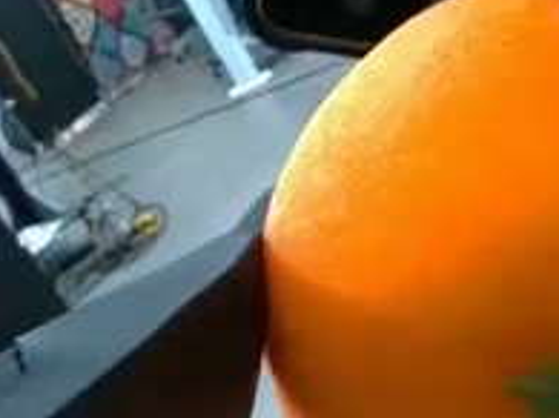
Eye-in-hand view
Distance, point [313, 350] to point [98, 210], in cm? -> 429.9 centimetres
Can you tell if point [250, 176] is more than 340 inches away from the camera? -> no
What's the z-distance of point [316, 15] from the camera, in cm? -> 22.2 centimetres
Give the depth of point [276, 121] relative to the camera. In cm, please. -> 449.3 centimetres
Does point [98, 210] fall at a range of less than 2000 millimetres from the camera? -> no
